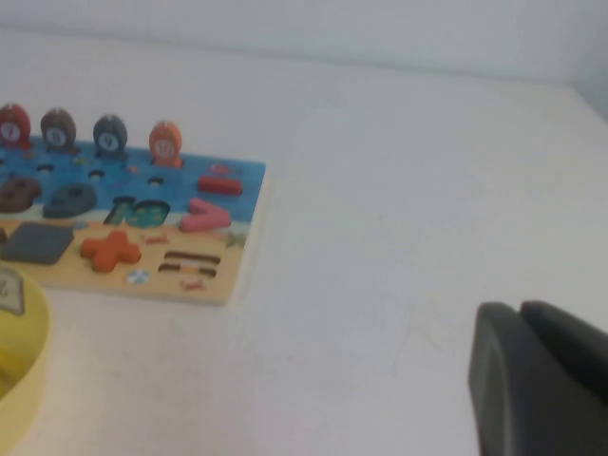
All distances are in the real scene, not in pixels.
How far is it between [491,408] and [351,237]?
0.303m

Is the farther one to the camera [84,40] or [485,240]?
[84,40]

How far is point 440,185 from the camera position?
1.581 ft

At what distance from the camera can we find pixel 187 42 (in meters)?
0.750

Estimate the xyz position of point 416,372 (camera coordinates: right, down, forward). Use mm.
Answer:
(63, 73, 304)

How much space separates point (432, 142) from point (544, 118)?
15.7 centimetres

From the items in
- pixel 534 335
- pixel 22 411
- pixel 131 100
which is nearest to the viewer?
pixel 534 335

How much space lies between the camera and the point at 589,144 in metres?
0.571

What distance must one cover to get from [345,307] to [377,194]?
0.145 metres

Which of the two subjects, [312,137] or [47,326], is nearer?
[47,326]

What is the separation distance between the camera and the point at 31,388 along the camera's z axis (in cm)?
23.5

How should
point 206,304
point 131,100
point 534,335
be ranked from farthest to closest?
point 131,100
point 206,304
point 534,335

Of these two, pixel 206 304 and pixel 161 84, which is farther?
pixel 161 84

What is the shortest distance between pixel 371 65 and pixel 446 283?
44.2 centimetres

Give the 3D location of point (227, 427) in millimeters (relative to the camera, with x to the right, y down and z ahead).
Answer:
(-32, 90, 268)

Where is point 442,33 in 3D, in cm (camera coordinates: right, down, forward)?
(17.9, -24.7, 71.1)

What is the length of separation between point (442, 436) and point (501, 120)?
1.408ft

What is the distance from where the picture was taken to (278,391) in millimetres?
288

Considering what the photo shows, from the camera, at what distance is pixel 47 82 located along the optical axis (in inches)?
23.92

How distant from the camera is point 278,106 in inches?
23.65

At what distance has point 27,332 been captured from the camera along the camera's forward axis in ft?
0.909

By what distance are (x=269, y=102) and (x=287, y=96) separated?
0.027 metres

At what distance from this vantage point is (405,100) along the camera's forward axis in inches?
25.19
